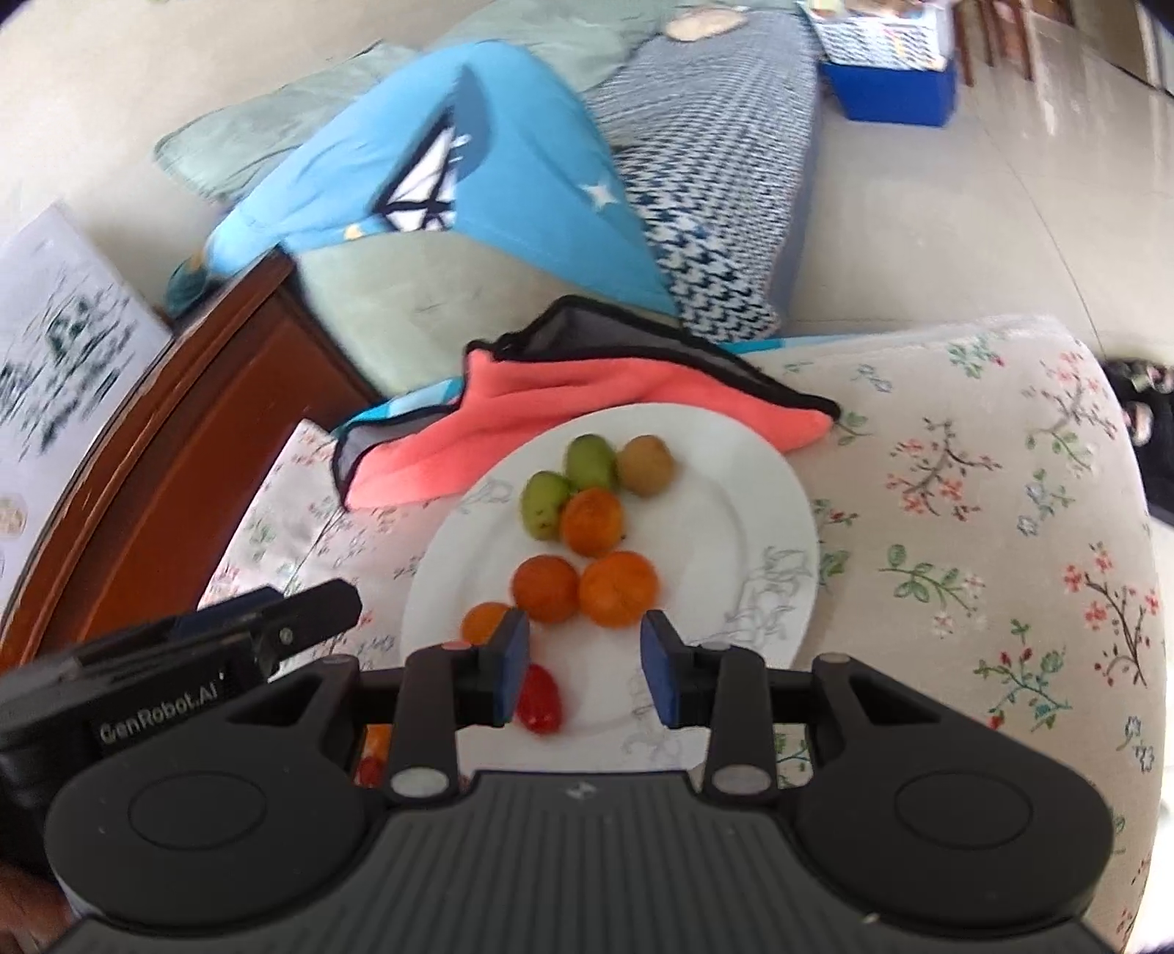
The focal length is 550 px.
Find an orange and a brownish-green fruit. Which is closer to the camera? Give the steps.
Orange: at (617, 588), depth ≈ 21.3 cm
Brownish-green fruit: at (646, 465), depth ≈ 25.2 cm
Comparison: 21.3 < 25.2
Answer: orange
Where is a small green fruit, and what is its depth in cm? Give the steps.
Pixel: (548, 492)
Opposite edges: (532, 536), (554, 472)
Apparent span = √((554 − 532)² + (536 − 472)²) = 68 px
True span ≈ 3.3 cm
Depth = focal length × true span ÷ apparent span = 550 × 3.3 ÷ 68 = 26.7 cm
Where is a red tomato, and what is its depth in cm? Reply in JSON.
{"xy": [540, 707], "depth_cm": 20.3}
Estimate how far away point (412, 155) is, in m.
0.284
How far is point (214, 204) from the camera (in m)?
0.573
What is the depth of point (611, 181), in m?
0.298
